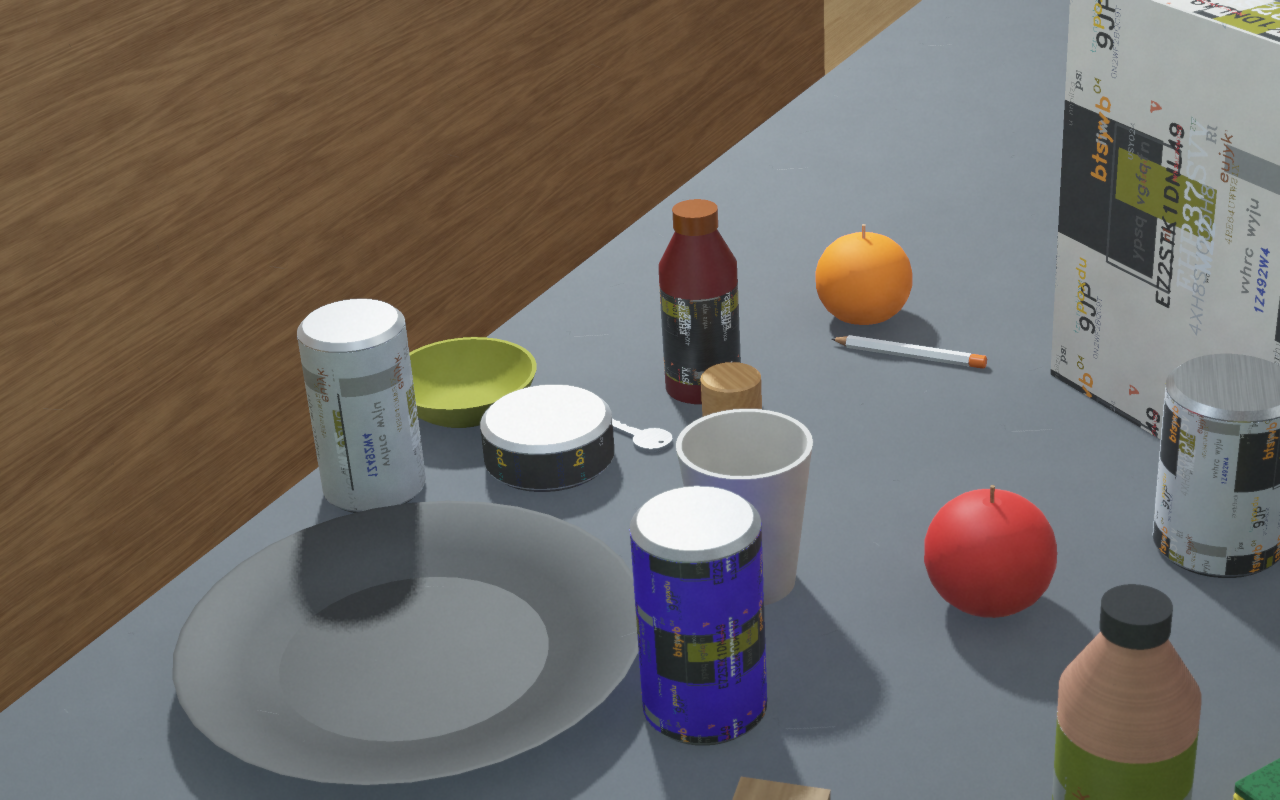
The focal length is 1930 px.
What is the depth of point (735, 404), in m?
1.237
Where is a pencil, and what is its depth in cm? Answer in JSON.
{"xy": [913, 351], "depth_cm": 134.6}
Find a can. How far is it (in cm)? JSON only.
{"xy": [362, 404], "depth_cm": 117.3}
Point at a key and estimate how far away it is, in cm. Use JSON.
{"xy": [646, 437], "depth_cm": 127.0}
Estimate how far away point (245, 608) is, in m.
1.108
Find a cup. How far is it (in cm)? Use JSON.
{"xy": [769, 493], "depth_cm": 105.7}
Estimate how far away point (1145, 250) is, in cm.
119.5
